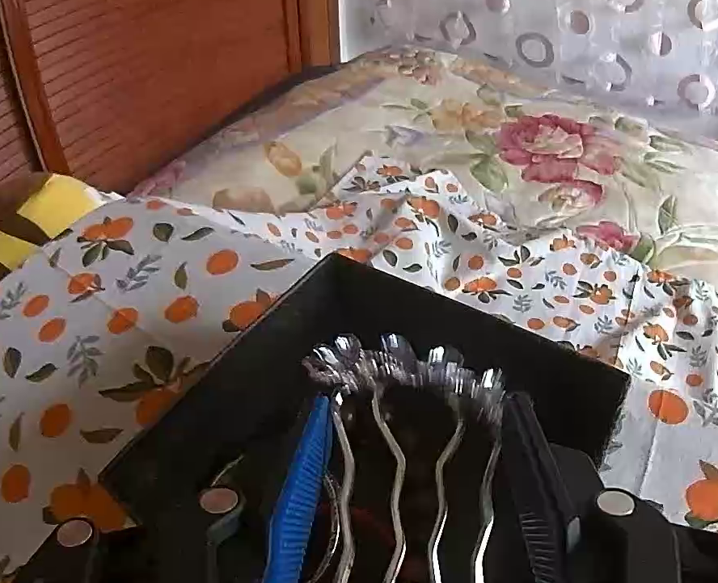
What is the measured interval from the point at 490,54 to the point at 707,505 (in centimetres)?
203.0

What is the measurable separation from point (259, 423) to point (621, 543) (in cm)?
15.5

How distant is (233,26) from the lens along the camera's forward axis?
99.2cm

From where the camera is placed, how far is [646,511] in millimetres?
67

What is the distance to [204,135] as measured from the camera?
1055 mm

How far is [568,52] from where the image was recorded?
65.08 inches

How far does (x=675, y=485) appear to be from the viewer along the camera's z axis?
169 millimetres

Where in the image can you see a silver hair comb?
(395, 515)

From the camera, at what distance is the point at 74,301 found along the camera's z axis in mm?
285

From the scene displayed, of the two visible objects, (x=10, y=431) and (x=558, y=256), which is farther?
(x=558, y=256)

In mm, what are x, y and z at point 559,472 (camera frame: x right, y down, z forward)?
(36, 34, 83)

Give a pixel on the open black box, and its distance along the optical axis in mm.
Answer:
(258, 354), 184 mm

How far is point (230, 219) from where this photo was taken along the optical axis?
1.580ft

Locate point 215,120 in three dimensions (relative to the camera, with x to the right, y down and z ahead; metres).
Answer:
(-0.336, -0.387, 1.064)

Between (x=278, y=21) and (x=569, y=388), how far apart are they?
1.210m

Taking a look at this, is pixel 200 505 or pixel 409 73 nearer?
pixel 200 505

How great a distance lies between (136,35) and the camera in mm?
793

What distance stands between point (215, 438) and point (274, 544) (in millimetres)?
110

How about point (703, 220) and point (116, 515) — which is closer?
point (116, 515)
